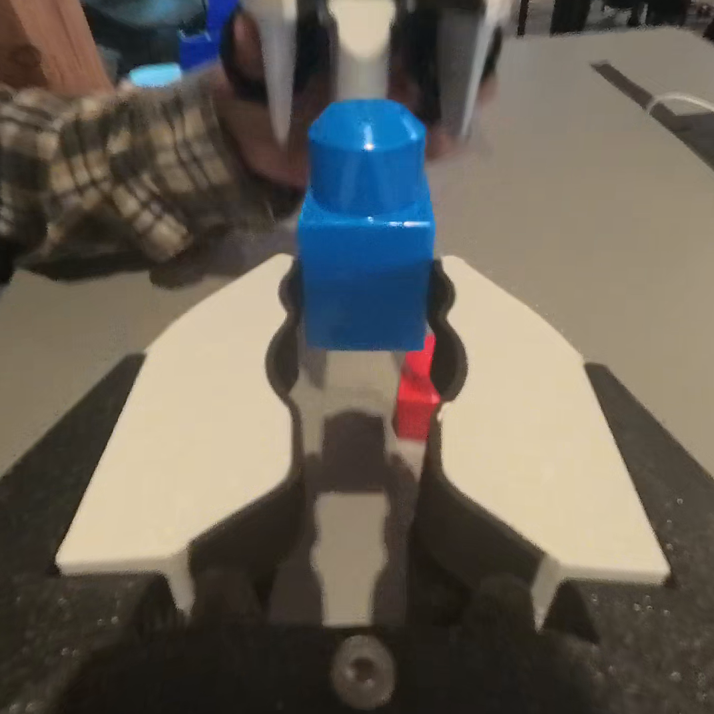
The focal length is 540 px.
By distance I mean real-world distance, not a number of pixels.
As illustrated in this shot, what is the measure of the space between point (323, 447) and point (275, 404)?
208 millimetres

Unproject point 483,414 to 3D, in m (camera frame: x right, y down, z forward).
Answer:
(0.019, 0.008, 0.083)

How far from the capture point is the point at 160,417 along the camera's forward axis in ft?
0.271

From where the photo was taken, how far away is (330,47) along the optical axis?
0.198 m

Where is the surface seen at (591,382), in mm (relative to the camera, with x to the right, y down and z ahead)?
(39, 4, 89)

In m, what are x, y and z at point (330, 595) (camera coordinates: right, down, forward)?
(-0.011, 0.099, 0.242)

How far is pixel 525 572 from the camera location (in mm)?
67

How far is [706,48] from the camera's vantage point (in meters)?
0.632

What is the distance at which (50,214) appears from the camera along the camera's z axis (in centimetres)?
37.4

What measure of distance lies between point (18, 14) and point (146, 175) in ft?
1.732

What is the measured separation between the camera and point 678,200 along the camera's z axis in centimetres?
42.0

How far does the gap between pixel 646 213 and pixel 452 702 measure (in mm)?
446

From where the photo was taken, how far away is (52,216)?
1.231 feet

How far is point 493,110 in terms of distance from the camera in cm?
54.6

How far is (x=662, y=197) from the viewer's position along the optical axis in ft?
1.388
